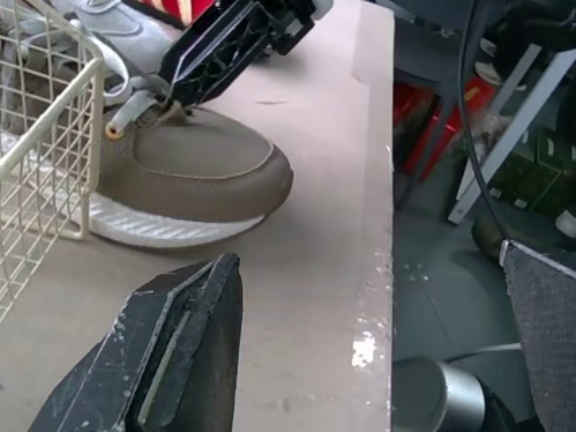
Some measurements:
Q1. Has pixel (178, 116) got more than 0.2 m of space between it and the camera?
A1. yes

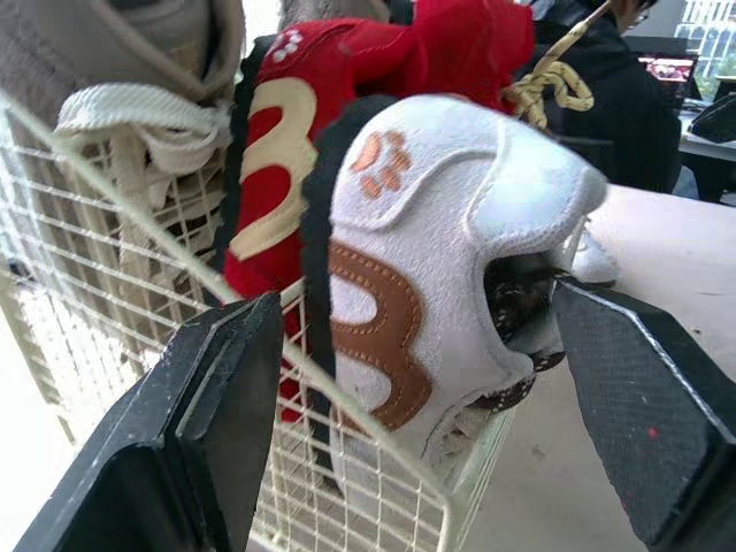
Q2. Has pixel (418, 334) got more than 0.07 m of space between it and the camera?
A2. yes

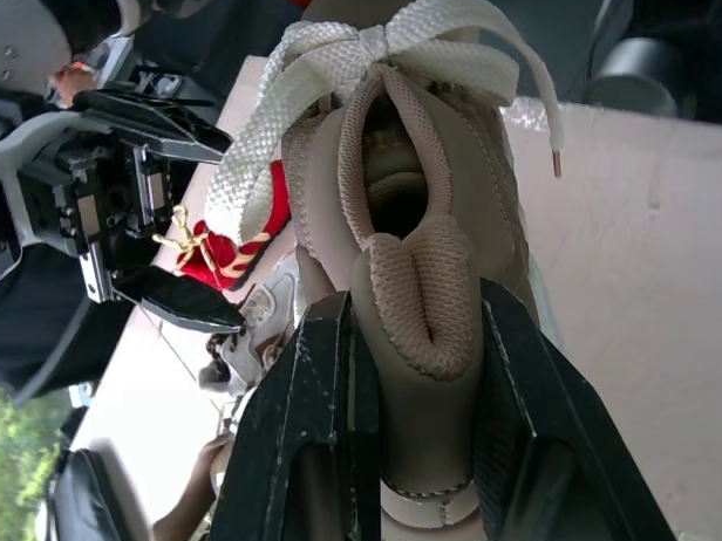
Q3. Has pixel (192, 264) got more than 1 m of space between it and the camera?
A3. no

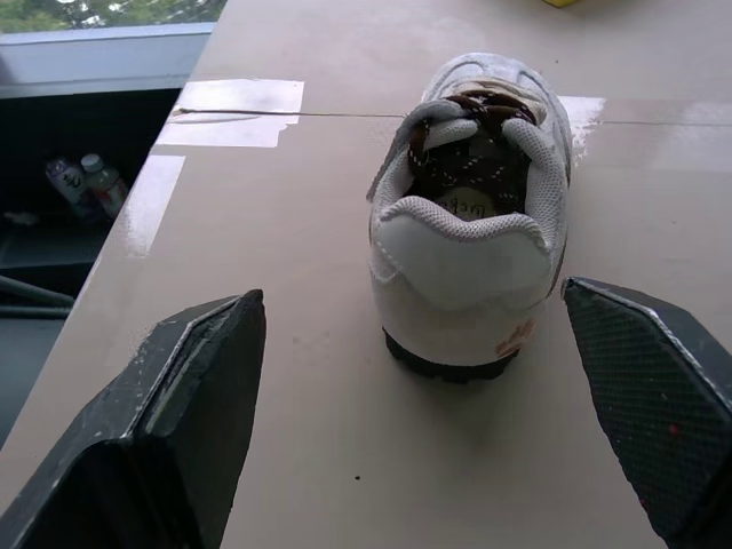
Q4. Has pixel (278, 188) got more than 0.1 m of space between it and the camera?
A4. yes

